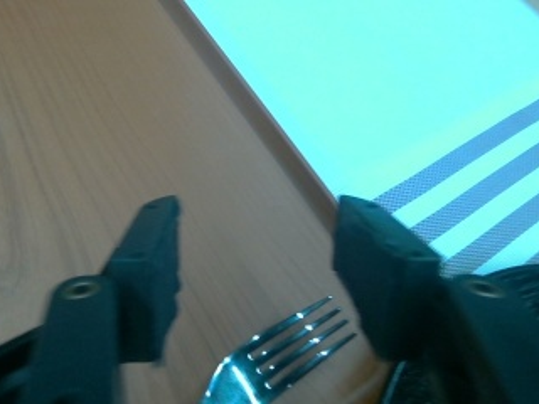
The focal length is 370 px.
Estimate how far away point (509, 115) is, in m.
0.23
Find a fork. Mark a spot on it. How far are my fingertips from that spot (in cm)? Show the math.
Where the fingertips would meet: pixel (254, 223), depth ≈ 11.2 cm
Fork: pixel (245, 382), depth ≈ 15.3 cm
Ahead = object depth − fingertip depth = 15.3 − 11.2 = 4.1 cm
Right of the fingertips ≈ 0.0 cm
Down from the fingertips ≈ 7.0 cm
Straight-line distance = √(ahead² + right² + down²) = √(4.1² + 0.0² + 7.0²) = 8.1 cm
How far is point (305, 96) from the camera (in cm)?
22.4
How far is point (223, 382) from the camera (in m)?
0.15
